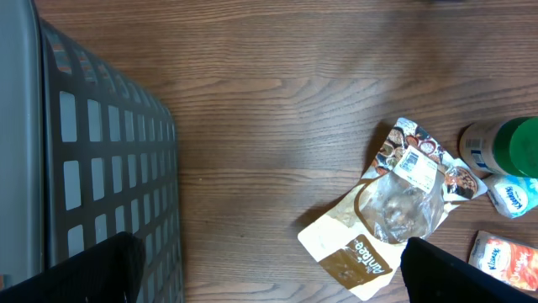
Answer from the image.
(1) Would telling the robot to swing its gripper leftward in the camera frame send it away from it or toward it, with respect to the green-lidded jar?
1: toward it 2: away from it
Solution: 2: away from it
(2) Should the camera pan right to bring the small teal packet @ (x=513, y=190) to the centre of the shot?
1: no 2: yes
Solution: 2: yes
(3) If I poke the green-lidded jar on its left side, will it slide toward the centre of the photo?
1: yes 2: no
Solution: 2: no
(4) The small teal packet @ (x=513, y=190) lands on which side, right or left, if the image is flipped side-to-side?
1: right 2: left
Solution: 2: left
